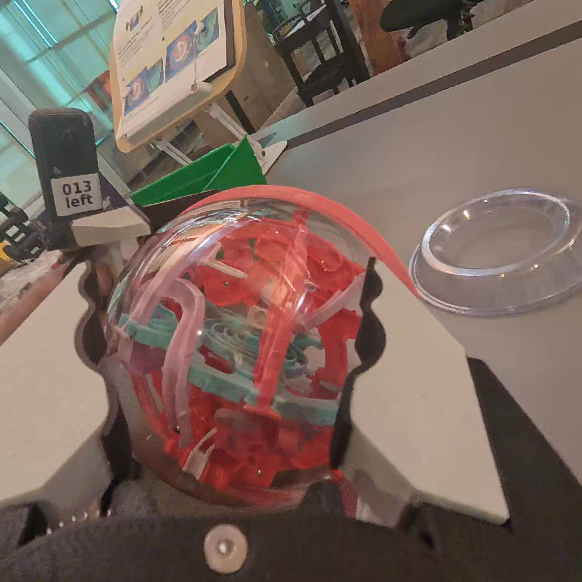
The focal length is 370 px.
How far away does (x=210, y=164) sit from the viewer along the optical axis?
51.7 centimetres

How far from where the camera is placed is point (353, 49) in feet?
6.562

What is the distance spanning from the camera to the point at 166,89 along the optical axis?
0.562 meters

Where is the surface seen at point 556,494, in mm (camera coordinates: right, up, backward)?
(41, -33, -68)

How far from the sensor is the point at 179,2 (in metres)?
0.533

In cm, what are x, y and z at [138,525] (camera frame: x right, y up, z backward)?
(-2.2, -3.3, -4.9)

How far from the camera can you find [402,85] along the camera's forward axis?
603 millimetres

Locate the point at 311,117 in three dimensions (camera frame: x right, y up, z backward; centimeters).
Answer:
(2.6, 33.6, -73.0)

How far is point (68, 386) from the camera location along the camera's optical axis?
70 millimetres

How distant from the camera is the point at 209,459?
0.454ft

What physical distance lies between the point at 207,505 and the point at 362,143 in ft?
1.542

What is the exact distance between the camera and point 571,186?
0.965 feet

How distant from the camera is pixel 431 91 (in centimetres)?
52.9
